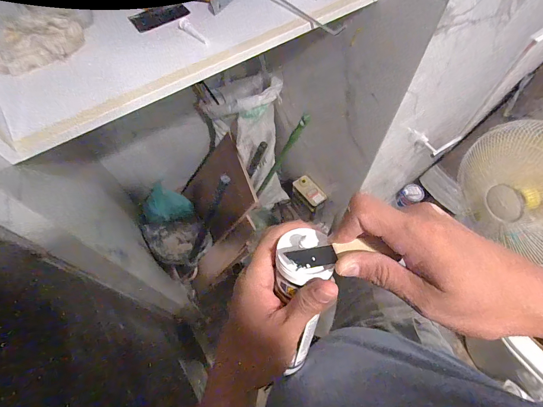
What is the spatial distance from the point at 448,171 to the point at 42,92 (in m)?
1.638

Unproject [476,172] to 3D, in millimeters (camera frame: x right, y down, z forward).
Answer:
(697, -105, 1016)

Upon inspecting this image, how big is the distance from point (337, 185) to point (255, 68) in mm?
637

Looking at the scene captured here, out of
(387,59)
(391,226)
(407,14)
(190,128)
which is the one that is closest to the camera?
(391,226)

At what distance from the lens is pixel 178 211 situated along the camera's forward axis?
1.466 m

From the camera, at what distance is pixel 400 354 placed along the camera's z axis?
317 mm

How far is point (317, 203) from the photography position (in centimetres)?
148.1

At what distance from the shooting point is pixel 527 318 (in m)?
0.187

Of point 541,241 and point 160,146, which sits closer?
point 541,241

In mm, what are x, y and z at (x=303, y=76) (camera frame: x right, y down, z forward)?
(129, -510, 1196)

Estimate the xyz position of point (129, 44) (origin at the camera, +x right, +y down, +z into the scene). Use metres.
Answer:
(-0.285, -0.320, 0.601)

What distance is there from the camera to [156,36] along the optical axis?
60.7 centimetres

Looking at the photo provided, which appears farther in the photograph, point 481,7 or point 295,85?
point 295,85

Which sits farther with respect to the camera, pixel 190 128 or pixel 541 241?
pixel 190 128

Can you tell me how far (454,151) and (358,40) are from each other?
0.991 metres

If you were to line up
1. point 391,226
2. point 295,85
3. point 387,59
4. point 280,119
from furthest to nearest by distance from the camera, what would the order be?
point 280,119
point 295,85
point 387,59
point 391,226

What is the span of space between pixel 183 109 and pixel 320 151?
0.722m

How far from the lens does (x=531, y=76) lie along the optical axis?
50.15 inches

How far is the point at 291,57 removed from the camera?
3.795ft

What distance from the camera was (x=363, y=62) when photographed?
806mm

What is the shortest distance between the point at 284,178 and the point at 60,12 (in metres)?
1.263

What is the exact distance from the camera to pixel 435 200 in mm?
1626

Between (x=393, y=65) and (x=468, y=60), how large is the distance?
0.914ft
